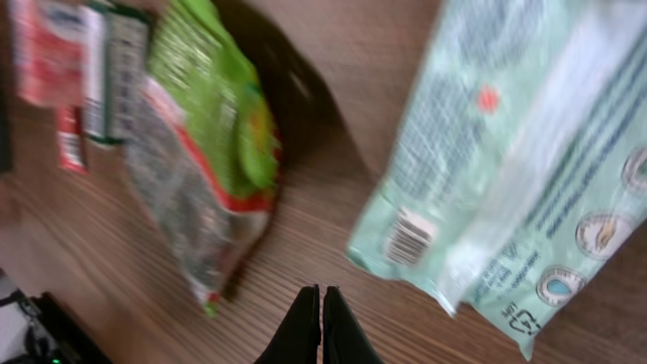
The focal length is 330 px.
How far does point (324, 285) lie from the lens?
0.591 ft

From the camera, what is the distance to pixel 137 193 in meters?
0.23

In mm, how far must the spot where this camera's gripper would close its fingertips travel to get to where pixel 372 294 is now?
77

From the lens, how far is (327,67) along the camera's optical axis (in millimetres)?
157

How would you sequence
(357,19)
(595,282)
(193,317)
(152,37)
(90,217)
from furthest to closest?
(90,217) > (193,317) > (152,37) > (357,19) > (595,282)

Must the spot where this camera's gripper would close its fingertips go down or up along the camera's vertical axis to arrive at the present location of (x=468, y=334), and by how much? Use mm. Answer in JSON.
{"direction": "down", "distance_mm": 31}

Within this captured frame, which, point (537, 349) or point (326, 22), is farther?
point (326, 22)

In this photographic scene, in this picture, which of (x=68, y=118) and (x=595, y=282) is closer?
(x=595, y=282)

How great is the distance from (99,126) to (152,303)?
0.17 m

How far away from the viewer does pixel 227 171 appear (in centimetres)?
16.9

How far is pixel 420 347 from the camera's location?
154mm

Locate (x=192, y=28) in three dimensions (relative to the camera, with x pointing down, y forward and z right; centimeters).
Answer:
(-8.4, 17.9, -7.0)

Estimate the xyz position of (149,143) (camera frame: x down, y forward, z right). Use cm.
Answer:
(-2.5, 21.2, -11.1)

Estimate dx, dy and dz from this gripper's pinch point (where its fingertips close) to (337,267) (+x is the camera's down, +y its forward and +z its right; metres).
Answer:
(0.011, 0.078, 0.009)

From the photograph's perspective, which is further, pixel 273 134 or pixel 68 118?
pixel 68 118

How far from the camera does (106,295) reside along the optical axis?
355 mm

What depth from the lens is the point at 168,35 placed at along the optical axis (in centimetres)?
19.1

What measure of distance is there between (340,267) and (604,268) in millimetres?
107

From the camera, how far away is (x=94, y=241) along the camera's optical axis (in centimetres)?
34.6

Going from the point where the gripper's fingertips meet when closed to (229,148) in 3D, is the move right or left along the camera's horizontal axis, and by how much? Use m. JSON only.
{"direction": "left", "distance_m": 0.046}

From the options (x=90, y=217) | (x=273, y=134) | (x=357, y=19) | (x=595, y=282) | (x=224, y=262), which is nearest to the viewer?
(x=595, y=282)

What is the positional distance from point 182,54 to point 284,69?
2.48 inches

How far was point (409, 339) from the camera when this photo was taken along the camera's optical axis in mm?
156

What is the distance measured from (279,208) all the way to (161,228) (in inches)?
3.51

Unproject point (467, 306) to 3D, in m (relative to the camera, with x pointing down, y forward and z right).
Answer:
(0.054, 0.139, 0.063)

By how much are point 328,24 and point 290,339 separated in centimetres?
13.7

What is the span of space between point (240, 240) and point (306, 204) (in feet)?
0.15
